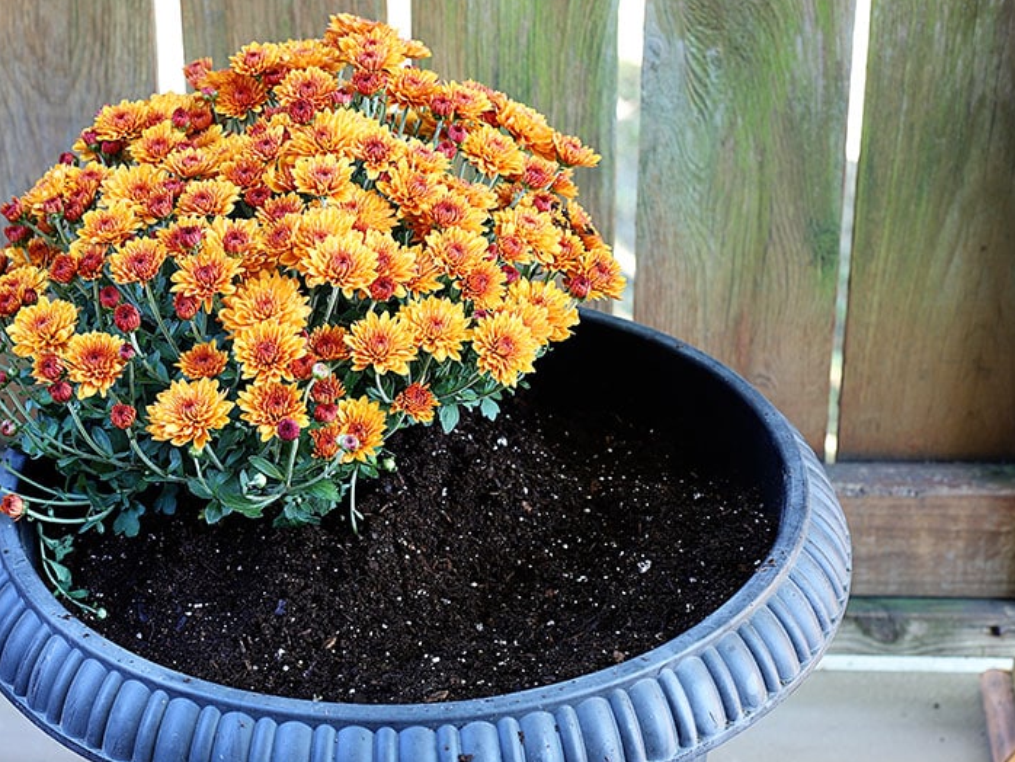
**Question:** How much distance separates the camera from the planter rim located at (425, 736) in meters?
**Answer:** About 1.44 m

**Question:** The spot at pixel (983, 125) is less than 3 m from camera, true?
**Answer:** Yep

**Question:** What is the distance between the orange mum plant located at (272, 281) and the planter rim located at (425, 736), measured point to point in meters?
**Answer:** About 0.28 m

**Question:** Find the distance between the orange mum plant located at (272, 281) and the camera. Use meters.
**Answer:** About 1.50 m

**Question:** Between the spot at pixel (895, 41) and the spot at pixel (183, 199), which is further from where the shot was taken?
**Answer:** The spot at pixel (895, 41)

